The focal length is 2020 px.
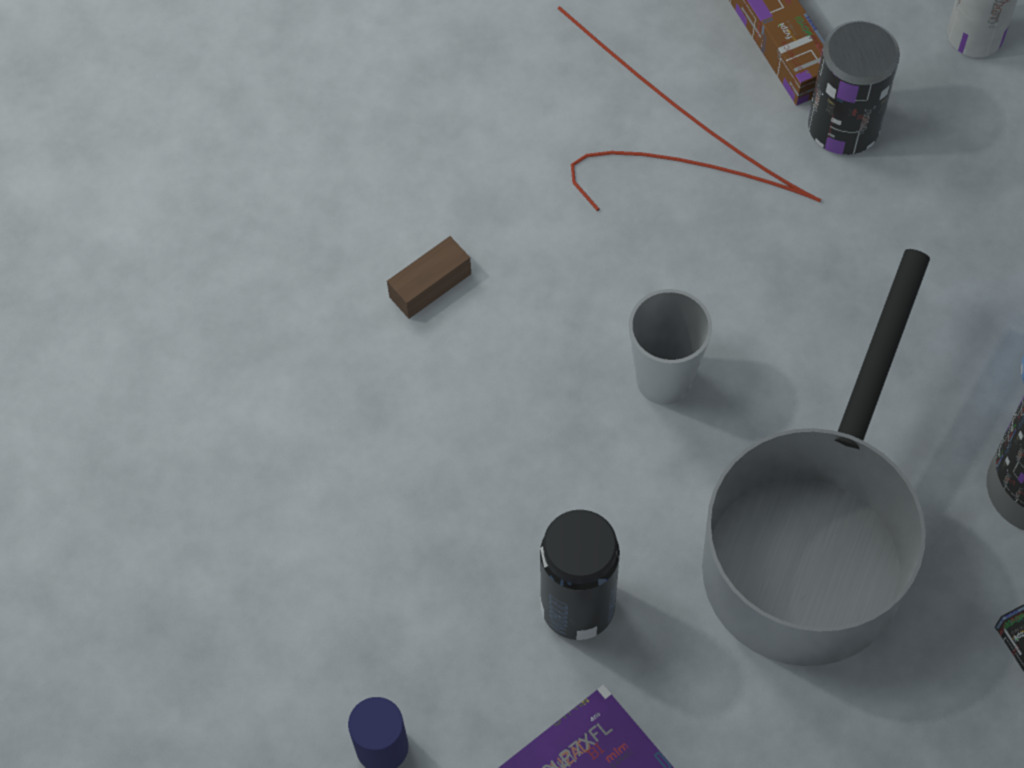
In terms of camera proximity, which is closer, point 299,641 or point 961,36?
point 299,641

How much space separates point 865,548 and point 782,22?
0.50 metres

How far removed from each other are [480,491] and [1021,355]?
482 millimetres

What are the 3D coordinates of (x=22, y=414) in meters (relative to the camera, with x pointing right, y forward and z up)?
(-0.421, 1.738, -0.026)

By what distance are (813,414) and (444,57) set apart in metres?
0.49

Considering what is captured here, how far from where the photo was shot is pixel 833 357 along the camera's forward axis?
174.8cm

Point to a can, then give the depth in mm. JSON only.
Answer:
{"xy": [853, 87], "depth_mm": 1734}

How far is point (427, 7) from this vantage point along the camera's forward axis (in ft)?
6.28

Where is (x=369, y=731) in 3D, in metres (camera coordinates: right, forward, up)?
(-0.109, 1.544, -0.265)

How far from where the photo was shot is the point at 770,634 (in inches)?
62.14

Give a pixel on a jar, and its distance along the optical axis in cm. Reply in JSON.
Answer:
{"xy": [579, 574], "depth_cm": 151.3}

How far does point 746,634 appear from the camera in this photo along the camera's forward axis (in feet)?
5.29

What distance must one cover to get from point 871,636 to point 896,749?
0.298 feet

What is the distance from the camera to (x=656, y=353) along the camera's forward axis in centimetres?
174.2

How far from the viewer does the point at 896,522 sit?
1.65 metres

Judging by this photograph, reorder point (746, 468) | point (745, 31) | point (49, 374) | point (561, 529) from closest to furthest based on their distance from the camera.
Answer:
1. point (561, 529)
2. point (746, 468)
3. point (49, 374)
4. point (745, 31)

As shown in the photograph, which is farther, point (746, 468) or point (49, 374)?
point (49, 374)

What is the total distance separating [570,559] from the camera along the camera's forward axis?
4.980 feet

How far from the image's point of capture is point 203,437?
1.73 metres
